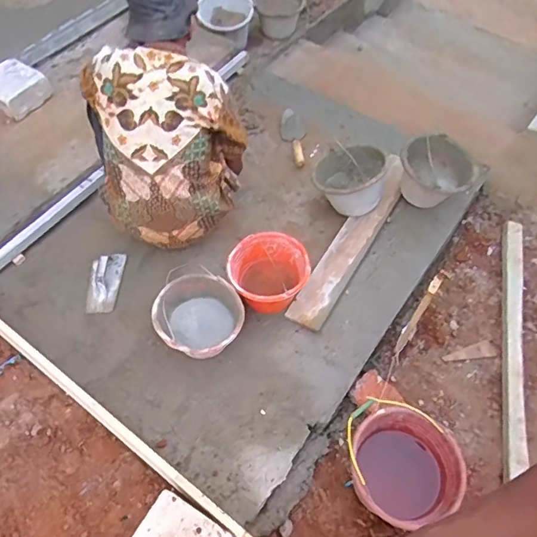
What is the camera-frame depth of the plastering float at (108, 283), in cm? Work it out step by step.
Edge pixels: (111, 254), (97, 313)
Real size parallel to the image plane ≈ 19.5 cm
Size in the image = √((111 − 97)² + (313 − 254)²) = 61 px
Focal length ≈ 470 px
Distance from the camera = focal length × real size ÷ size in the image = 470 × 19.5 ÷ 61 = 150.2 cm
